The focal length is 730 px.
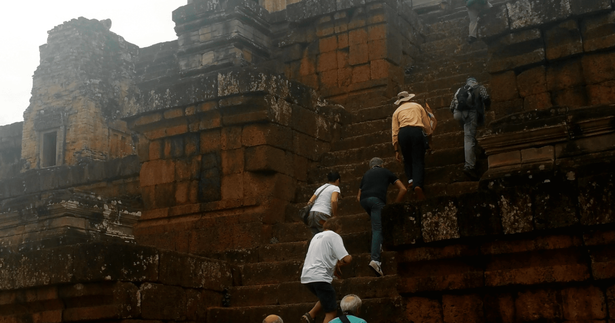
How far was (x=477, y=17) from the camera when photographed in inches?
535

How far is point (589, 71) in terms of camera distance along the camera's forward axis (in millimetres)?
9070

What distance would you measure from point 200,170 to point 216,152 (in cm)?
39

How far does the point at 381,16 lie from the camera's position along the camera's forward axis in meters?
13.9

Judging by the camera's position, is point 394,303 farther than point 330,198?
No

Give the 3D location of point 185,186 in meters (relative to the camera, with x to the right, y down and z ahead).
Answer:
(-1.81, 0.38, 10.84)

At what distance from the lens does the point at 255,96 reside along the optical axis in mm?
10484

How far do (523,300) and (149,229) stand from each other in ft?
22.3

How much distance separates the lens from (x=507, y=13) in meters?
9.31

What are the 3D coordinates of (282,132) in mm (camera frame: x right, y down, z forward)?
(-372, -424, 10664)

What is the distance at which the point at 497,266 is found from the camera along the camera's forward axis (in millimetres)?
5641

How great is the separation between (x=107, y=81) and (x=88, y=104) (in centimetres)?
112

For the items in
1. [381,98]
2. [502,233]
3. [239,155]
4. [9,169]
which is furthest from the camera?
[9,169]

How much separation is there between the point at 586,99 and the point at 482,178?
295 cm

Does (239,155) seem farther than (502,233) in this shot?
Yes

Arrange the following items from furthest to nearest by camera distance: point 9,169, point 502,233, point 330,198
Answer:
point 9,169
point 330,198
point 502,233

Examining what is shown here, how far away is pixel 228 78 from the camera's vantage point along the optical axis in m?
10.6

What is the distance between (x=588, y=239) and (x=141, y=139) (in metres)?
7.87

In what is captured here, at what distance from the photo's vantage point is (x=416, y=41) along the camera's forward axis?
15.0m

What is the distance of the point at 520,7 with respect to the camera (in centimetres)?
919

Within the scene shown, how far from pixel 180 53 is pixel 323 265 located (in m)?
12.9

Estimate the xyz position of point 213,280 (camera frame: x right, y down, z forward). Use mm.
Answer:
(-1085, 1369, 8398)

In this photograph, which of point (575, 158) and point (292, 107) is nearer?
point (575, 158)
